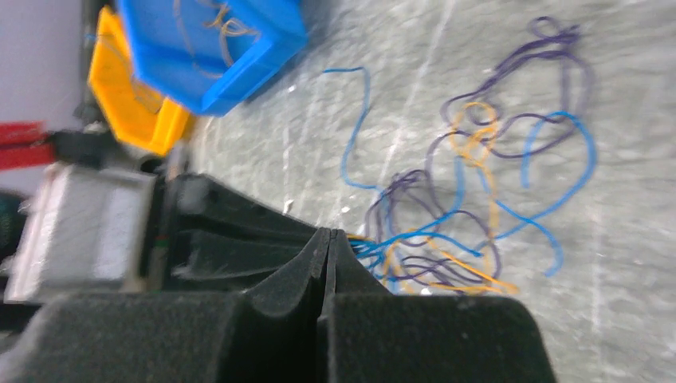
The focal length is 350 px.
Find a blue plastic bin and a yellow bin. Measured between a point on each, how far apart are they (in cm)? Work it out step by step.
Blue plastic bin: at (174, 71), depth ~ 37.1 cm
Yellow bin: at (148, 120), depth ~ 51.9 cm
Offset across the image ~ 11.5 cm
Depth offset = 51.9 - 37.1 = 14.8 cm
Total distance = sqrt(offset across the image**2 + depth offset**2) = sqrt(11.5**2 + 14.8**2) = 18.7 cm
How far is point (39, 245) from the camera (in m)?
0.104
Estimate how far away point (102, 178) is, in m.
0.113
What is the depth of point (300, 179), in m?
0.373
